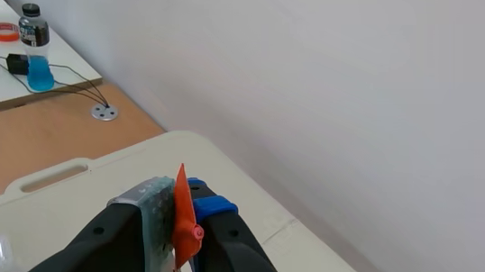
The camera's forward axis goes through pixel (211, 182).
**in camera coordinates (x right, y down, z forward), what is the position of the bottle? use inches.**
-17.0, -14.9, 33.7

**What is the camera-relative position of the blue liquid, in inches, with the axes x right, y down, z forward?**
-18.6, -11.3, 38.1

